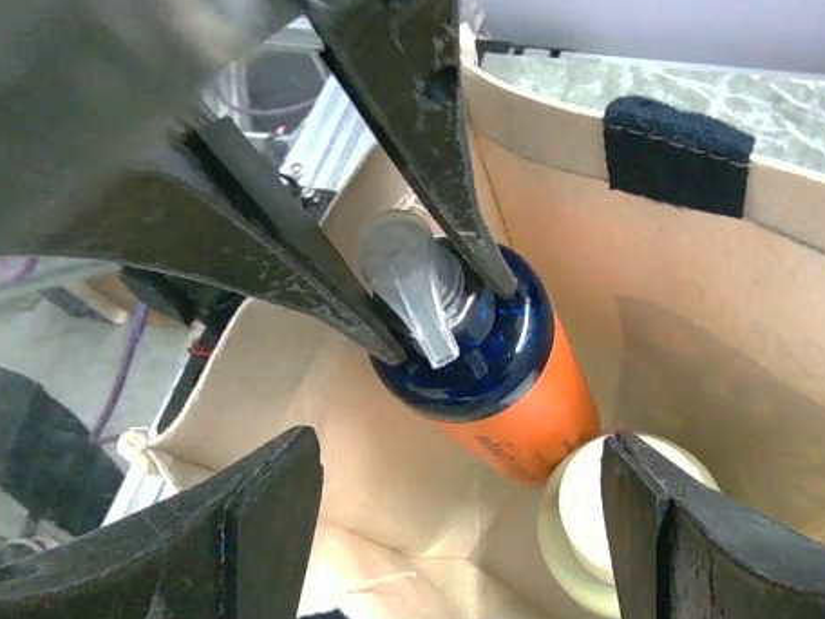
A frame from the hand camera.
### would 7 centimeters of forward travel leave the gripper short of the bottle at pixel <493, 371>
no

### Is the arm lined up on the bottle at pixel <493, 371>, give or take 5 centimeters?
yes

